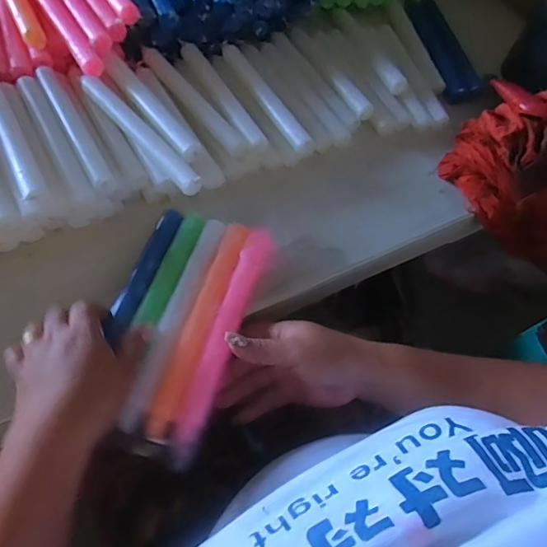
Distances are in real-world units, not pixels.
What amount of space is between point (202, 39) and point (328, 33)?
17.6 centimetres

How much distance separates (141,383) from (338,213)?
0.28 meters

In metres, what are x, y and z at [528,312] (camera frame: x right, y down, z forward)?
(0.500, 0.077, 0.898)

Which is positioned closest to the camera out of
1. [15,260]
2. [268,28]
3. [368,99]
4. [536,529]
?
[536,529]

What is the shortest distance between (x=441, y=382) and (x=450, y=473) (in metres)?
0.13

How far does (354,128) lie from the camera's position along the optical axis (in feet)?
1.79

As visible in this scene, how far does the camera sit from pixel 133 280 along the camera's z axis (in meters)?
0.43

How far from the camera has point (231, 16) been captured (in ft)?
1.89

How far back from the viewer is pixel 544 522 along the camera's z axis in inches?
8.01

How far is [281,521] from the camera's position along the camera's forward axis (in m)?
0.25

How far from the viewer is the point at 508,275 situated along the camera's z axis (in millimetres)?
681

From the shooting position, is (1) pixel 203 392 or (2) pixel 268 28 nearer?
(1) pixel 203 392

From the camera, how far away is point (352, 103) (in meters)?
0.55

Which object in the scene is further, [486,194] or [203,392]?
[486,194]

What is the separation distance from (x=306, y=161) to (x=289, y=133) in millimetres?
39

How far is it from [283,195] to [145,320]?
21.4 cm

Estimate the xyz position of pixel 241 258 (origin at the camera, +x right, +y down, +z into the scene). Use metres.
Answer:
(-0.030, -0.014, 0.433)

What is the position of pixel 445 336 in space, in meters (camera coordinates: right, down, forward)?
(0.385, 0.141, 1.026)

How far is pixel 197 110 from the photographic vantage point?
522 millimetres

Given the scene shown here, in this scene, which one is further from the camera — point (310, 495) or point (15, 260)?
point (15, 260)

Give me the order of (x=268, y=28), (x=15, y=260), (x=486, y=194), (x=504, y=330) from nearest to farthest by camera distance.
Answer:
(x=15, y=260), (x=486, y=194), (x=268, y=28), (x=504, y=330)

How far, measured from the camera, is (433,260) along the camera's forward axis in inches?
29.71

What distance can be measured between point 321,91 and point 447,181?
0.19 m
